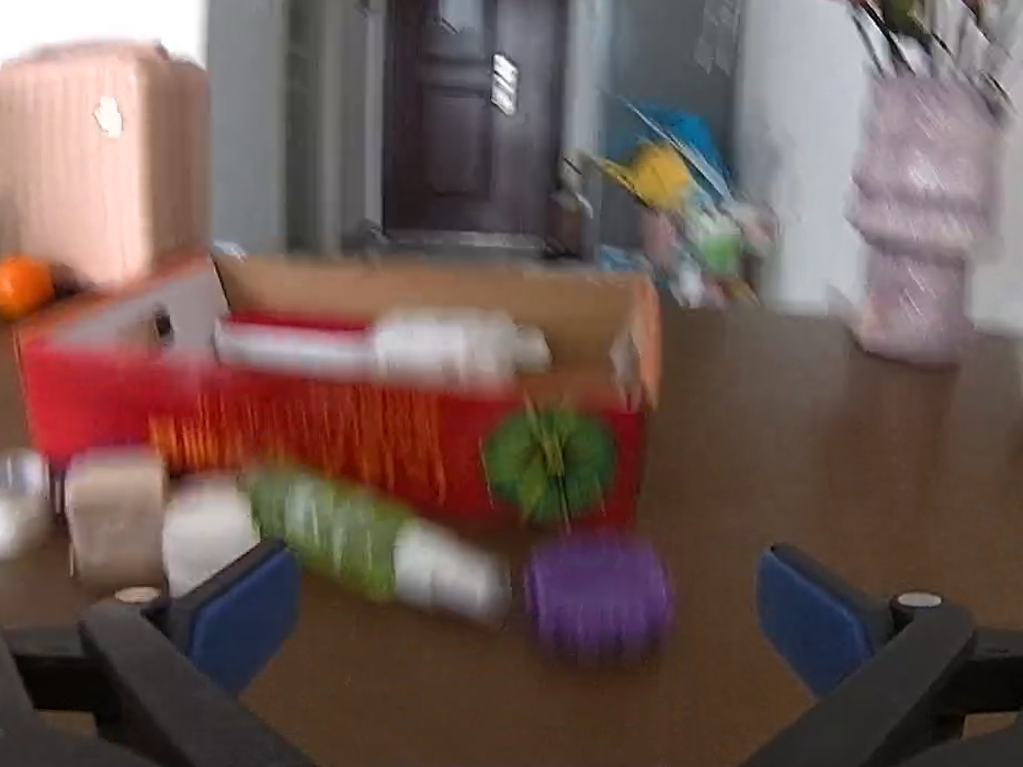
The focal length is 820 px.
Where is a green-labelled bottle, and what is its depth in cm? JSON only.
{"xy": [366, 539], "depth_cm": 30.2}
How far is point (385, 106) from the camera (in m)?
4.783
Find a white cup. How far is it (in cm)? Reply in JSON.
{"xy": [7, 503], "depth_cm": 30.3}
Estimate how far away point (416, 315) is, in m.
0.530
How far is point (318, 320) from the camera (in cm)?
57.3
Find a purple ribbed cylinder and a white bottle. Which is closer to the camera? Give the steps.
Purple ribbed cylinder: pixel (598, 598), depth ≈ 28.0 cm
White bottle: pixel (452, 342), depth ≈ 48.4 cm
Compare the depths: 28.0 < 48.4
Closer: purple ribbed cylinder
